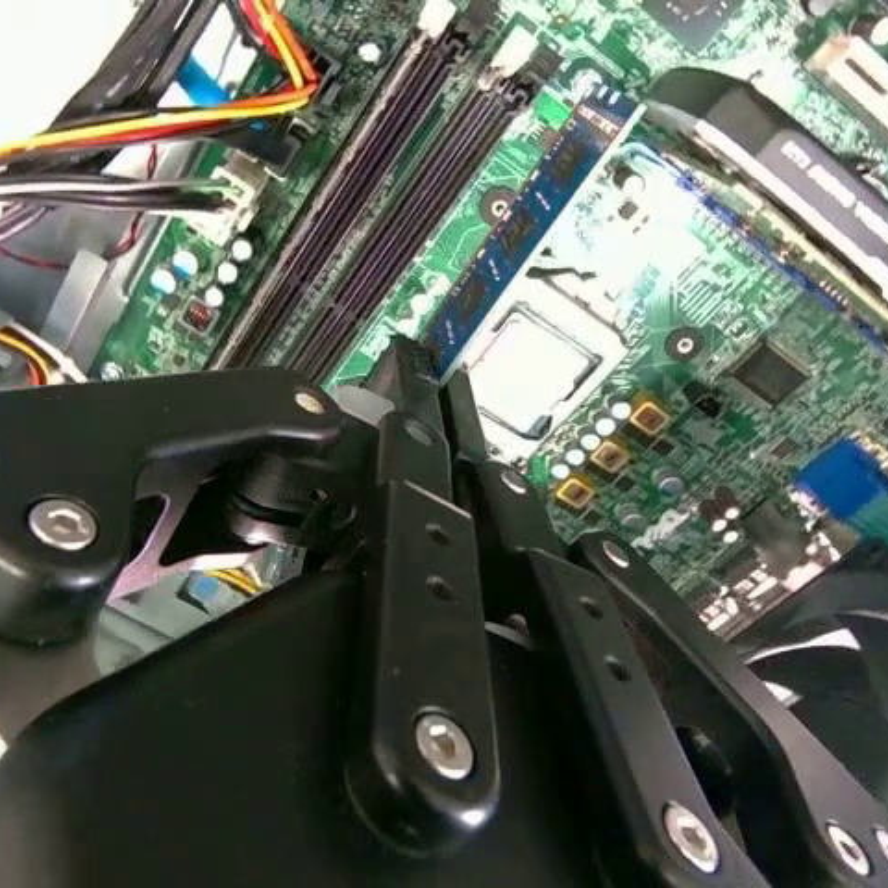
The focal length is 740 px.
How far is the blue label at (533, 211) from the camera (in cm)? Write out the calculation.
Physical size: about 6.7 cm
Endpoints: (433, 351), (620, 91)
Size in pixels = sqrt((620 - 433)^2 + (351 - 91)^2) = 320 px
Distance from the camera = focal length * physical size / size in pixels = 740 * 6.7 / 320 = 15.5 cm
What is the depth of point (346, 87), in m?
0.202
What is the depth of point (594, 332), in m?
0.228
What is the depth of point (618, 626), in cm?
9.4
